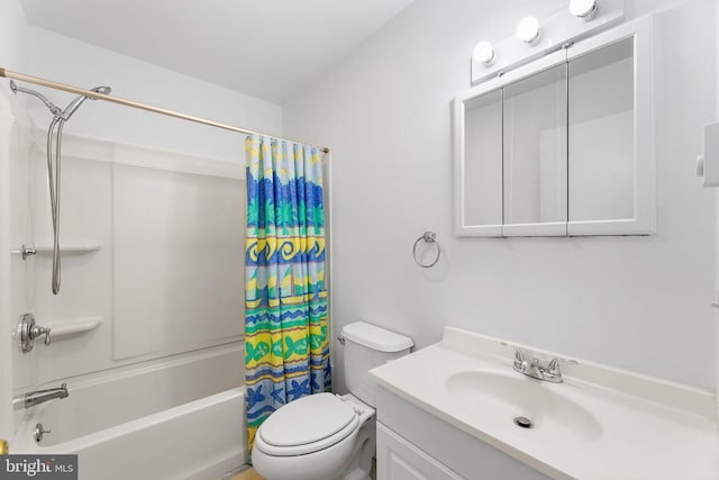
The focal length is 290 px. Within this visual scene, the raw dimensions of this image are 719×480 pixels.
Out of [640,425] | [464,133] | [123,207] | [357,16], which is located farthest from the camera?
[123,207]

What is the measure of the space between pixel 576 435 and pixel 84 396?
2.37 meters

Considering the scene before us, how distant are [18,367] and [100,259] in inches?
28.9

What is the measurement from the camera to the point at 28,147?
133cm

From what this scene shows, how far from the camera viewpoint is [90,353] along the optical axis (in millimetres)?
1688

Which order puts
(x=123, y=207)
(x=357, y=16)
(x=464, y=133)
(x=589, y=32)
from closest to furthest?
(x=589, y=32)
(x=464, y=133)
(x=357, y=16)
(x=123, y=207)

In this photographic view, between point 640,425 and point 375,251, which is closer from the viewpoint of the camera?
point 640,425

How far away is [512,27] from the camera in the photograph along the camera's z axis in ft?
3.55

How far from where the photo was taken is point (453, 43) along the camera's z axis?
1.26 metres

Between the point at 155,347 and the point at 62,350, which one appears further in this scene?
the point at 155,347

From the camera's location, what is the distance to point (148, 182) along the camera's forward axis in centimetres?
190

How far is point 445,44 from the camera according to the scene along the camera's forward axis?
129 cm

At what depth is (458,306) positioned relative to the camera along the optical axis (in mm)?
1256

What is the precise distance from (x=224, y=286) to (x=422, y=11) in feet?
7.03

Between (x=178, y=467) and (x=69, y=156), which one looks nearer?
(x=178, y=467)

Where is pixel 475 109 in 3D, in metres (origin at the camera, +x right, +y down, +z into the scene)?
(0.48, -0.54, 1.19)

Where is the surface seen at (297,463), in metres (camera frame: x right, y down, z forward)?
(-0.23, 0.83, 1.07)

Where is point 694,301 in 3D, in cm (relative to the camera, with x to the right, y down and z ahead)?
(88, 16, 75)

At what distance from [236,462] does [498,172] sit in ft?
6.33

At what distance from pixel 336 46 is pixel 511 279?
1654 millimetres

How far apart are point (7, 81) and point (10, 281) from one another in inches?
30.6

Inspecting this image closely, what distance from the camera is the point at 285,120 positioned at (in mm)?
2457

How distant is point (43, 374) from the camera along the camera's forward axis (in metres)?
1.54
